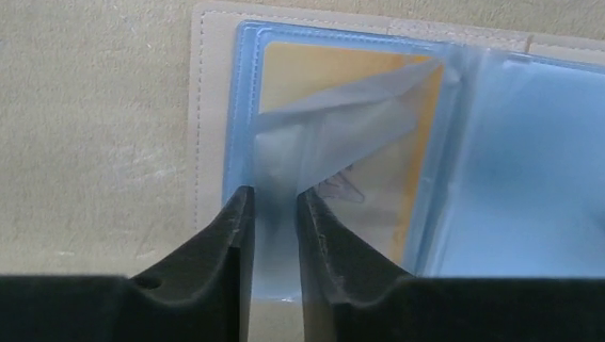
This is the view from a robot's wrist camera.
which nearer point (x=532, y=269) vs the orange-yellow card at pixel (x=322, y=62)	The orange-yellow card at pixel (x=322, y=62)
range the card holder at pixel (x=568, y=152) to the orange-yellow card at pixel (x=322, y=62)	8.8 cm
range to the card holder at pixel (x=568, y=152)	15.8 cm
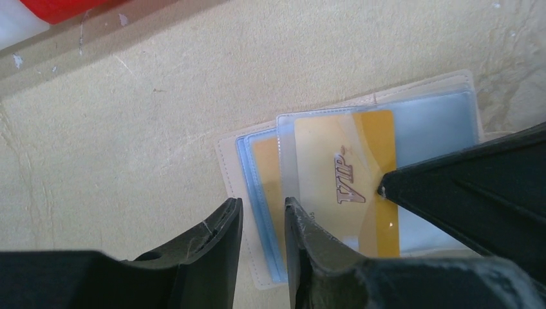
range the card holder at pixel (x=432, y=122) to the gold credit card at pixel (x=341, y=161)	6.2 cm
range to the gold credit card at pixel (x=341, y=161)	16.3 cm
